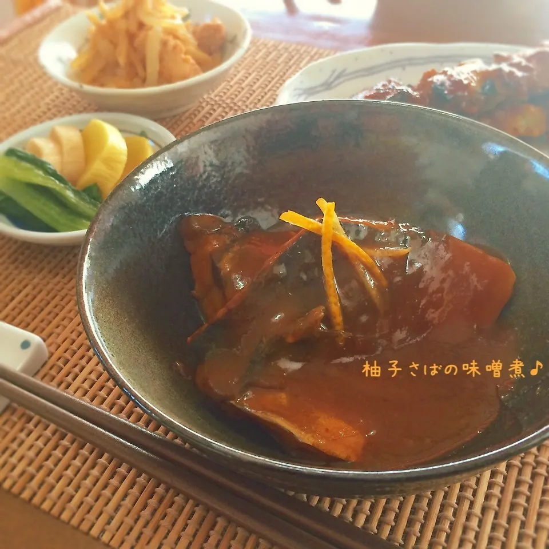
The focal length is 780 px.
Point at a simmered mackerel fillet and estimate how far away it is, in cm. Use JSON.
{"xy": [330, 365], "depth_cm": 27.5}
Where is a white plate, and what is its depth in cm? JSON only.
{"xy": [379, 68], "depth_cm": 41.6}
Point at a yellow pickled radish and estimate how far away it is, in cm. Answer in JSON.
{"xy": [103, 156], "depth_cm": 35.5}
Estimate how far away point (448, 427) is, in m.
0.261
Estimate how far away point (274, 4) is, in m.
0.520
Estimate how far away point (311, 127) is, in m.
0.307
